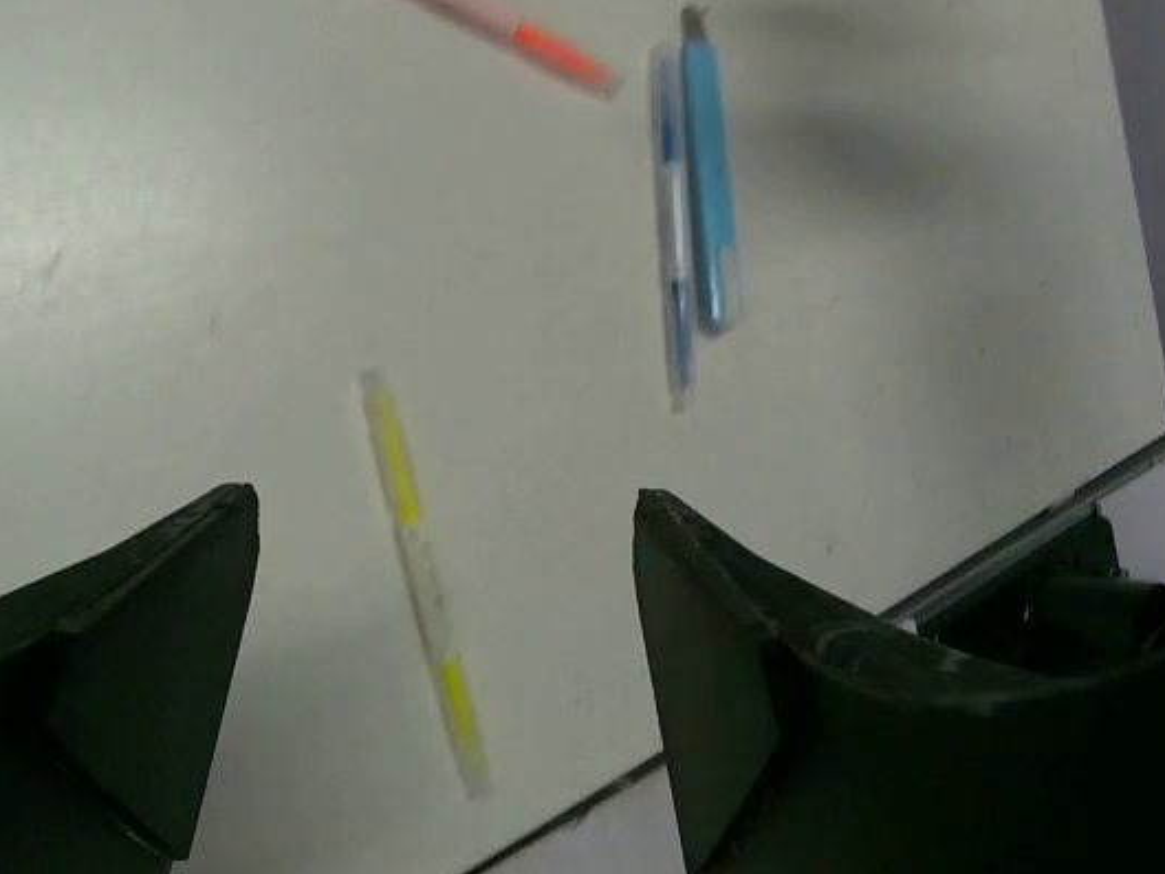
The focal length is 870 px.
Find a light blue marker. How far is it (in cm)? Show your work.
Position in the image: (712, 190)
Opposite edges: (700, 9), (722, 331)
Size in pixels = √((722 - 700)² + (331 - 9)²) = 323 px
True size ≈ 14.5 cm
Distance = focal length × true size / size in pixels = 870 × 14.5 / 323 = 39.1 cm
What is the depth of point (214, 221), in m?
0.265
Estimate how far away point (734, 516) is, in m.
0.374
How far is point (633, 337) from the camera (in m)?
0.349
